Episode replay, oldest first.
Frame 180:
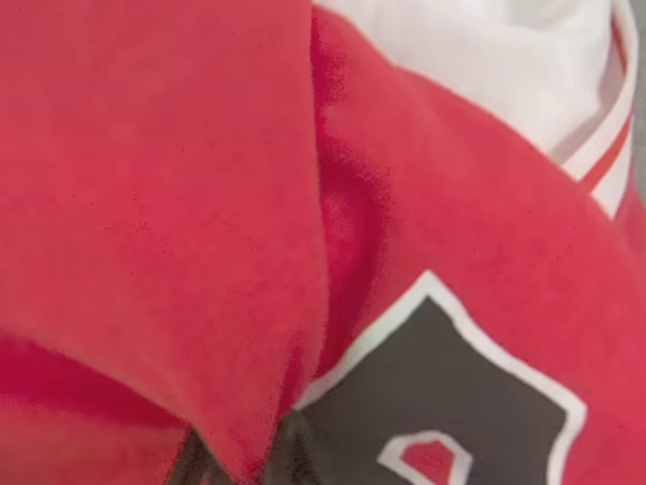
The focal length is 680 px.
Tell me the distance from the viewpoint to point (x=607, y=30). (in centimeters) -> 16.2 cm
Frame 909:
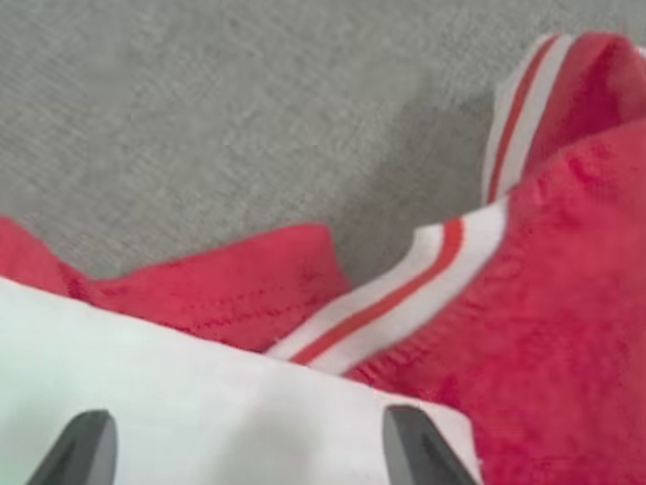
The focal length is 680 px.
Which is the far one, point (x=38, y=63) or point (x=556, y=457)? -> point (x=38, y=63)
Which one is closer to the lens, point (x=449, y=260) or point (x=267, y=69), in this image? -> point (x=449, y=260)
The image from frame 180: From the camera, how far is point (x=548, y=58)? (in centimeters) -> 15.5 cm
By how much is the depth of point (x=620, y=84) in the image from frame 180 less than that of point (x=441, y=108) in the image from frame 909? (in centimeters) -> 2.7 cm
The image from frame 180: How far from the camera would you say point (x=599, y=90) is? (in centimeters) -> 16.0 cm
